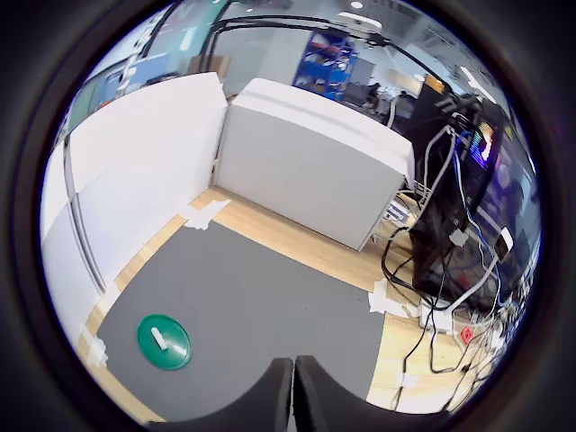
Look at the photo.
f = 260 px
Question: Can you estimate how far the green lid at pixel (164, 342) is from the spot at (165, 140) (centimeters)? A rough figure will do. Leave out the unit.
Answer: 28

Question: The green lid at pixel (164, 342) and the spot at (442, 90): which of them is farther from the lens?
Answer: spot at (442, 90)

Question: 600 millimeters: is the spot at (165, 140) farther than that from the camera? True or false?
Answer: False.

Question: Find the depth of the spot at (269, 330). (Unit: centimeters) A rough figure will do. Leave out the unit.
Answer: 32

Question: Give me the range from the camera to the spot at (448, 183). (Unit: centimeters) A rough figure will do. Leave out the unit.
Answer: 43

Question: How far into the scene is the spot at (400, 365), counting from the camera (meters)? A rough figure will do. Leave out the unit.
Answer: 0.30

